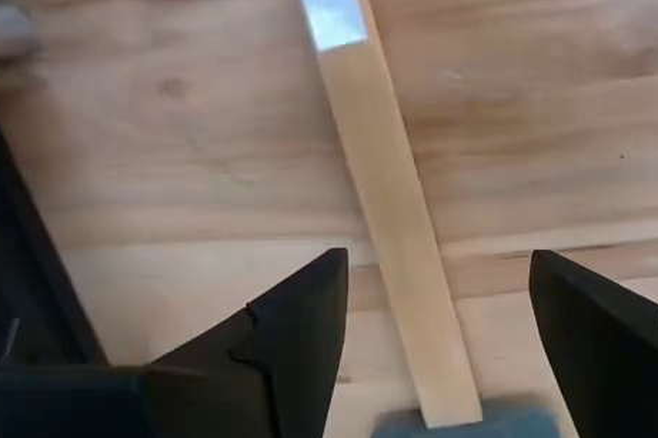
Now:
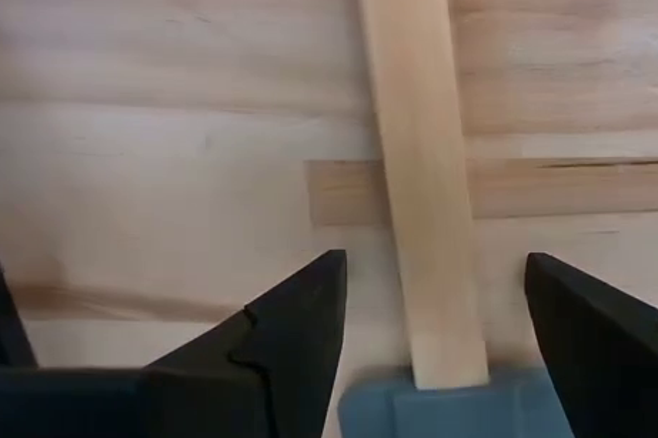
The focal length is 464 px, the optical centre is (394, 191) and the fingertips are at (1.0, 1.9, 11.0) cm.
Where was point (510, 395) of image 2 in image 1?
[501, 430]
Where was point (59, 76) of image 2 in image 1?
[138, 225]
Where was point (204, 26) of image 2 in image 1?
[238, 184]
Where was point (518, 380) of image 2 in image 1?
[507, 416]
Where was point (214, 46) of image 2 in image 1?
[247, 196]
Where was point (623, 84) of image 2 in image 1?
[554, 196]
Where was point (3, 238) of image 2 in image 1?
[108, 340]
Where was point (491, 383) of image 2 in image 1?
[485, 420]
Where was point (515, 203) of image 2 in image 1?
[484, 285]
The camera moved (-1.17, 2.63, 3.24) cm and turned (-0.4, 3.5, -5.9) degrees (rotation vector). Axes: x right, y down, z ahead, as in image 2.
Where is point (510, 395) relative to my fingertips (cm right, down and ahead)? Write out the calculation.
In image 1: (501, 430)
Lens distortion: small
Without the rotation = (501, 430) rotated by (0.4, -3.5, 5.9) degrees = (447, 432)
Shift in x = 447 - 510 = -63 px
Pixels from centre = 447 - 394 = 53 px
Depth = (focal length * move right - pixels from centre * move ahead) / shift = (464 * (-1.17) - 53 * 3.24) / (-63) = (-542.88 - 171.72) / (-63) = -714.6 / (-63) = 11.3 cm
Right of the camera = (x - centre x) * depth / focal length = (510 - 394) * 11.3 / 464 = 2.8 cm
Down from the camera = (y - centre y) * depth / focal length = (395 - 191) * 11.3 / 464 = 5.0 cm
Offset = (right, down, depth) - fingertips = (2.8, 5.0, 11.3) - (1.0, 1.9, 11.0) = (1.8, 3.1, 0.3) cm
Between the fingers? no
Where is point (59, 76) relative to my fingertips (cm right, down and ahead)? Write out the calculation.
In image 1: (138, 225)
Lens distortion: small
Without the rotation = (138, 225) rotated by (0.4, -3.5, 5.9) degrees = (98, 194)
Shift in y = 194 - 76 = 118 px
Pixels from centre = 194 - 191 = 3 px
Depth = (focal length * move down - pixels from centre * move ahead) / shift = (464 * 2.63 - 3 * 3.24) / 118 = (1220.32 - 9.72) / 118 = 1210.6 / 118 = 10.3 cm
Right of the camera ≈ -7.6 cm
Down from the camera ≈ -2.6 cm
Offset = (right, down, depth) - fingertips = (-7.6, -2.6, 10.3) - (1.0, 1.9, 11.0) = (-8.6, -4.5, -0.7) cm
Between the fingers? no
